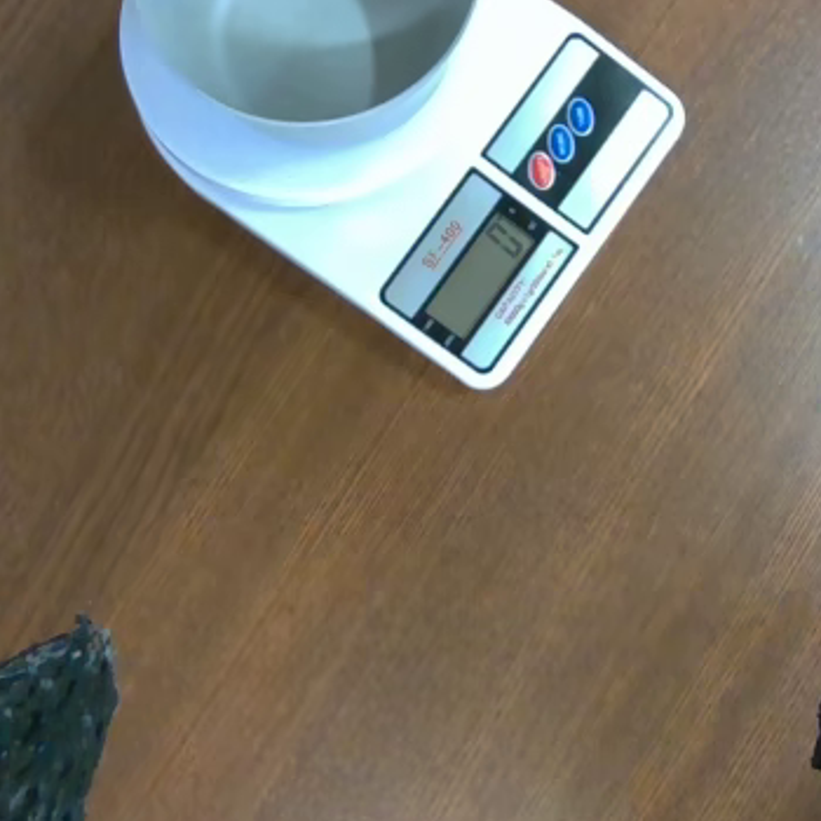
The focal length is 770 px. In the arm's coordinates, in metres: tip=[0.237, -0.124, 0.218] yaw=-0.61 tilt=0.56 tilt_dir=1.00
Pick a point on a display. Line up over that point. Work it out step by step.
Display: at (470, 287)
Going straight down, the gripper lands at: (491, 551)
Error right in the picture ~ -0.009 m
Error up in the picture ~ 0.109 m
Picture right, in the arm's axes = (cos(yaw), sin(yaw)) = (cos(-0.61), sin(-0.61)) = (0.820, -0.573)
Picture up, in the arm's axes = (-sin(yaw), cos(yaw)) = (0.573, 0.820)
Move = error right * picture right + error up * picture up = -0.009 * (0.820, -0.573) + 0.109 * (0.573, 0.820) = (0.055, 0.095) m
Goal = tip + move = (0.237, -0.124) + (0.055, 0.095) = (0.292, -0.029) m
Length of the move = sqrt(0.055**2 + 0.095**2) = 0.110 m
Lined up already (within 0.02 m)? 0.110 >= 0.02, so no
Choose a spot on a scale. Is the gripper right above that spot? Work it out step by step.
Scale: at (449, 216)
Going straight down, the gripper lands at: (491, 551)
Error right in the picture ~ -0.017 m
Error up in the picture ~ 0.137 m
Picture right, in the arm's axes = (cos(yaw), sin(yaw)) = (cos(-0.61), sin(-0.61)) = (0.820, -0.573)
Picture up, in the arm's axes = (-sin(yaw), cos(yaw)) = (0.573, 0.820)
Move = error right * picture right + error up * picture up = -0.017 * (0.820, -0.573) + 0.137 * (0.573, 0.820) = (0.065, 0.122) m
Goal = tip + move = (0.237, -0.124) + (0.065, 0.122) = (0.302, -0.002) m
Length of the move = sqrt(0.065**2 + 0.122**2) = 0.138 m
Lined up (within 0.02 m)? 0.138 >= 0.02, so no
